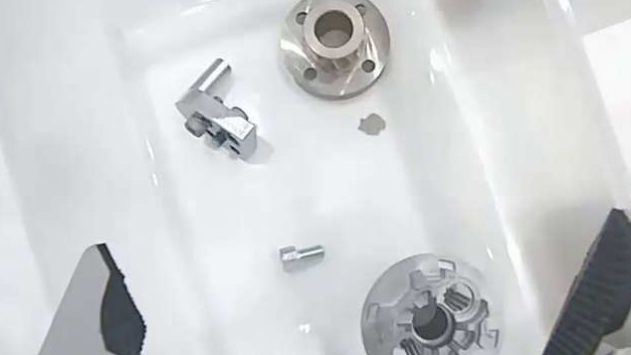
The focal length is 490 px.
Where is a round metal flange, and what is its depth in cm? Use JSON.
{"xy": [333, 35], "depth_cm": 24.5}
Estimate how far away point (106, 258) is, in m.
0.106
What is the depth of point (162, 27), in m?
0.255
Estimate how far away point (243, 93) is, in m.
0.255
